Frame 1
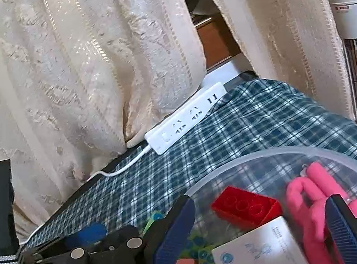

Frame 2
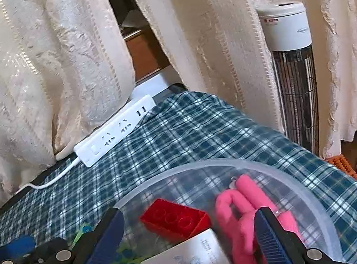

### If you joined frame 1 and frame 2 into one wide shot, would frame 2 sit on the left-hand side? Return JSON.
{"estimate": "no"}

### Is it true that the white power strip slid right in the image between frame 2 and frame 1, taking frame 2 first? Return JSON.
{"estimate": "yes"}

